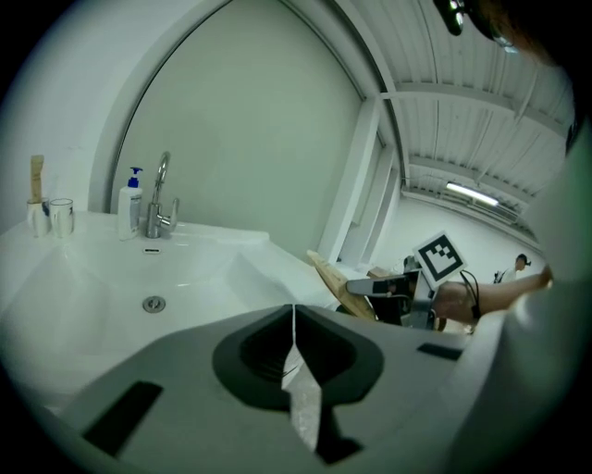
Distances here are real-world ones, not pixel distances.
Input: Find the distance between the spot at pixel 415,241 and the spot at pixel 403,305.
Output: 172.7 inches
Input: Find the distance between the spot at pixel 227,280 and the spot at pixel 319,160.
Output: 41.0 inches
Input: Find the distance between the spot at pixel 316,249 and the spot at pixel 268,242.
Output: 31.7 inches
Input: From the camera, how far is the spot at pixel 227,280?
Output: 18.7 inches
Input: Seen from the camera, which is farther off, the spot at pixel 268,242 or the spot at pixel 319,160?
Output: The spot at pixel 319,160
Input: Work out how far the spot at pixel 179,232 is from the camera's viewpoint.
Output: 16.4 inches
Input: Which of these is closer to the viewer: the spot at pixel 403,305 or the spot at pixel 415,241?
Output: The spot at pixel 403,305
Input: What's the depth to the spot at pixel 316,249?
Output: 57.0 inches
